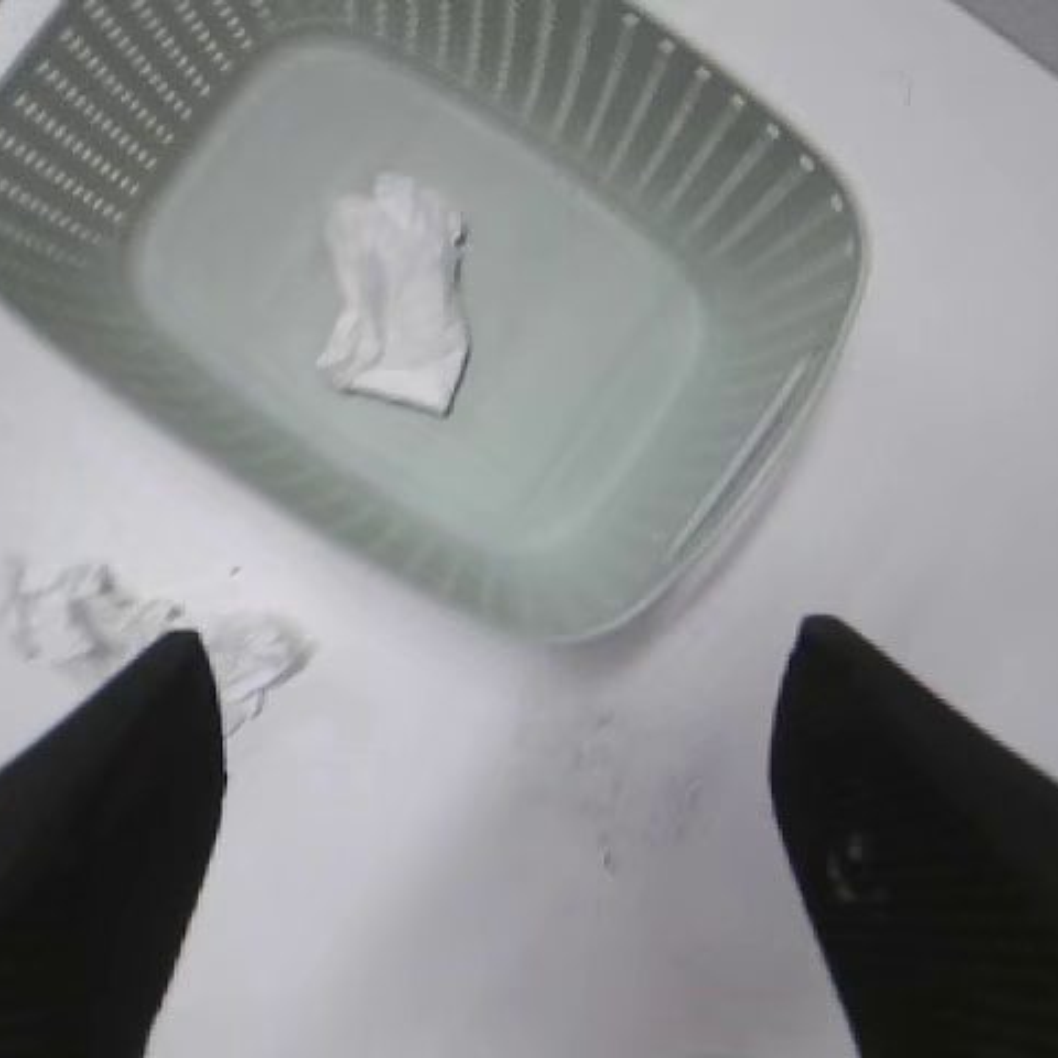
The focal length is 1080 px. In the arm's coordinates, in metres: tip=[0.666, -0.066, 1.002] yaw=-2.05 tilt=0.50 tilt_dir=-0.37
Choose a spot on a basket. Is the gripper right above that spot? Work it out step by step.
Basket: pixel (139, 188)
Spot straight below the gripper: (527, 639)
Offset right in the picture ≈ -0.115 m
Offset up in the picture ≈ 0.130 m
Picture right, in the arm's axes = (cos(yaw), sin(yaw)) = (cos(-2.05), sin(-2.05)) = (-0.461, -0.887)
Picture up, in the arm's axes = (-sin(yaw), cos(yaw)) = (0.887, -0.461)
Move = offset right · picture right + offset up · picture up = -0.115 · (-0.461, -0.887) + 0.130 · (0.887, -0.461) = (0.168, 0.042) m
Target = tip + move = (0.666, -0.066) + (0.168, 0.042) = (0.834, -0.024) m
Distance to move = √(0.168² + 0.042²) = 0.173 m
Lined up (within 0.02 m)? 0.173 ≥ 0.02, so no
